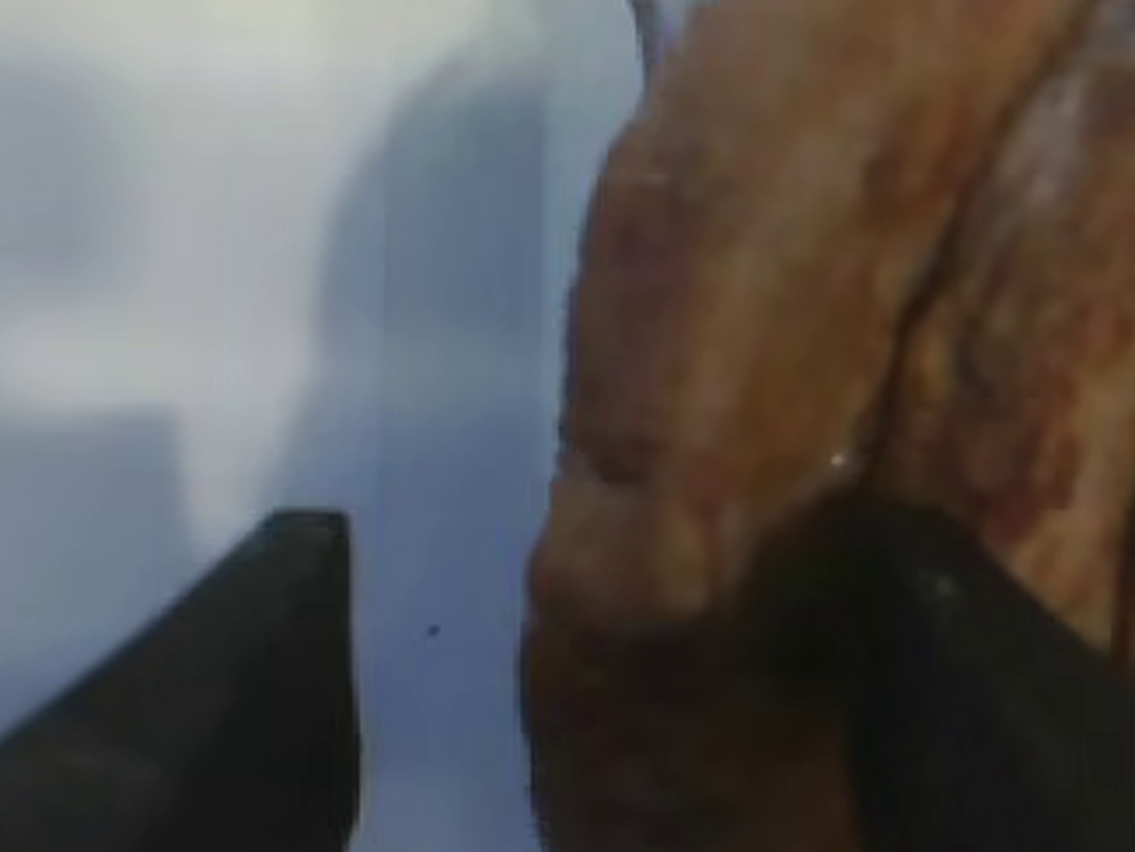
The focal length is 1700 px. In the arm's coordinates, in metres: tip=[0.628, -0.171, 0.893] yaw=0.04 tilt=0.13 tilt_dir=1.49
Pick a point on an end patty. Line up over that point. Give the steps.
End patty: at (766, 413)
Spot straight below the gripper: (611, 639)
Gap right in the picture ≈ 0.011 m
Gap up in the picture ≈ 0.019 m
Picture right, in the arm's axes = (cos(yaw), sin(yaw)) = (cos(0.04), sin(0.04)) = (0.999, 0.040)
Picture up, in the arm's axes = (-sin(yaw), cos(yaw)) = (-0.040, 0.999)
Move = gap right * picture right + gap up * picture up = 0.011 * (0.999, 0.040) + 0.019 * (-0.040, 0.999) = (0.010, 0.019) m
Target = tip + move = (0.628, -0.171) + (0.010, 0.019) = (0.638, -0.152) m
Distance to move = sqrt(0.010^2 + 0.019^2) = 0.021 m
Lined up to begin with (within 0.02 m)? 0.021 >= 0.02, so no
